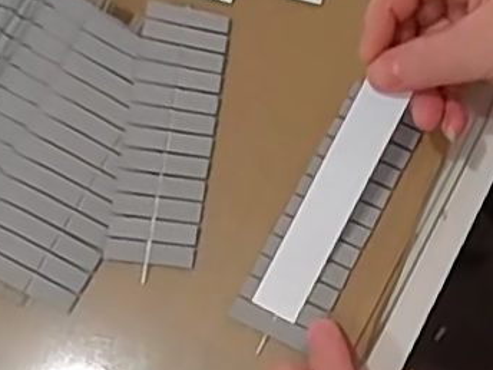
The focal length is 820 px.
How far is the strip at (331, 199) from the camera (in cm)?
37.2
